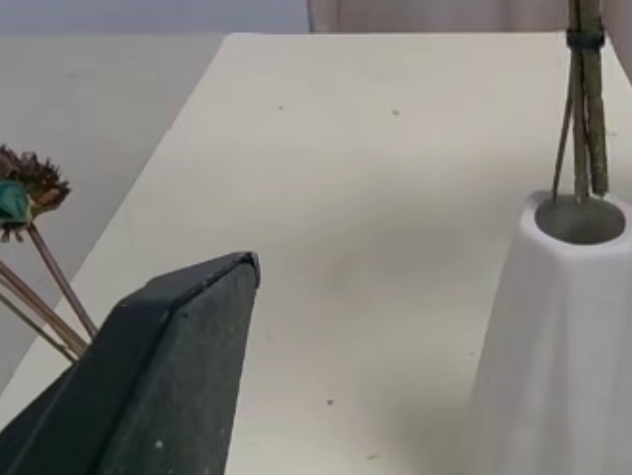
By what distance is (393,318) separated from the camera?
1.353 ft

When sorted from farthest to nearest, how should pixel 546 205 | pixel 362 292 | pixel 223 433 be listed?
pixel 362 292, pixel 546 205, pixel 223 433

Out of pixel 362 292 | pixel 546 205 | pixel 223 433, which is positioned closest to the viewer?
pixel 223 433

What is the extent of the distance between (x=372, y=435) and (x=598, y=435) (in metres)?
0.12

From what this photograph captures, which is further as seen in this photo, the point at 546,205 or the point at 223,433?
the point at 546,205

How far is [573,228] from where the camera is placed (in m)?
0.25

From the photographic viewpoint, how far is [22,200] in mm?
214

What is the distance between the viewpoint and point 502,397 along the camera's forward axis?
262 millimetres

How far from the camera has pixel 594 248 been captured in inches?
8.93

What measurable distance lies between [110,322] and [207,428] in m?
0.02

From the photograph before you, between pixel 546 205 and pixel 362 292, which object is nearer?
pixel 546 205

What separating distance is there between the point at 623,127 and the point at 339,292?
0.28 metres

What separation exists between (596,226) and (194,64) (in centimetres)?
55.3

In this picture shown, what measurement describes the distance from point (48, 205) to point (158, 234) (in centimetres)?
27.4

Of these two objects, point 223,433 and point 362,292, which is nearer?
point 223,433

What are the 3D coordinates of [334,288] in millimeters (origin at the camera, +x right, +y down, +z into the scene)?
(12, 29, 440)

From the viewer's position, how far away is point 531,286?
0.783ft

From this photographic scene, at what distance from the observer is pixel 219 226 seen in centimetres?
50.1

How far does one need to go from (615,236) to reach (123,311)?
0.653 ft

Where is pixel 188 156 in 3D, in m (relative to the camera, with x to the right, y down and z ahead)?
(-0.092, -0.060, 0.582)

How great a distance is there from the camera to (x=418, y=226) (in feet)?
1.57

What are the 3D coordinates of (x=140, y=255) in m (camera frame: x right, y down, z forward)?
(-0.104, 0.011, 0.484)

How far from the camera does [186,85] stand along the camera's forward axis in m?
0.69
